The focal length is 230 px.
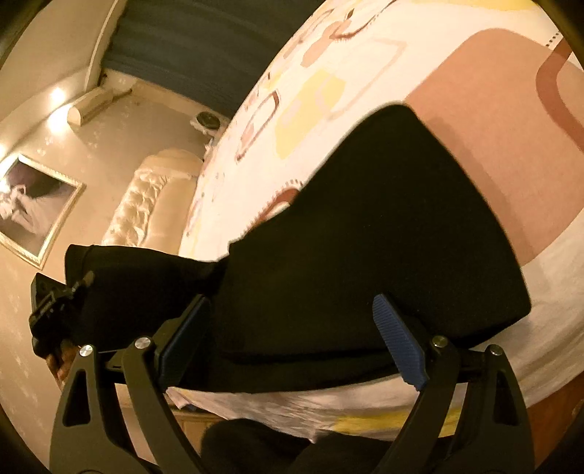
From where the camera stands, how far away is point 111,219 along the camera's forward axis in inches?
52.73

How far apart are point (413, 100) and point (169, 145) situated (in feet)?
8.469

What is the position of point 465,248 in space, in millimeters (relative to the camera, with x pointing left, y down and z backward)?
(-91, 7, -93)

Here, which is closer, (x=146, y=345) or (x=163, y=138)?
(x=146, y=345)

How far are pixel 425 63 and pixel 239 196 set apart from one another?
0.441 m

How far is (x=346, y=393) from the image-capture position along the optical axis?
128 millimetres

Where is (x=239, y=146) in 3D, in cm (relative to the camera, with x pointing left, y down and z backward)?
(18.5, -31.9, -74.5)

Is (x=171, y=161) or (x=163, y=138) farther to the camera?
(x=163, y=138)

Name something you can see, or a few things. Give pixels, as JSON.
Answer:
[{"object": "pants", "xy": [365, 237]}]

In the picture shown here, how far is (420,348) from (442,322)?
3.9cm

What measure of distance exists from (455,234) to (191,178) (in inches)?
71.96

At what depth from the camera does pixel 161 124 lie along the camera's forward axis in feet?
7.257

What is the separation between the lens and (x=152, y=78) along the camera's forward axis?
6.728 feet

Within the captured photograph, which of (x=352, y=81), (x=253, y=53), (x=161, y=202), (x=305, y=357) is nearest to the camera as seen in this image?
(x=305, y=357)

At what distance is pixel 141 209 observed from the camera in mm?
1312

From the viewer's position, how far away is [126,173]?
1621 millimetres

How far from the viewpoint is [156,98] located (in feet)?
7.661

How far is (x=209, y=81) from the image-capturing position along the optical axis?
2.221 metres
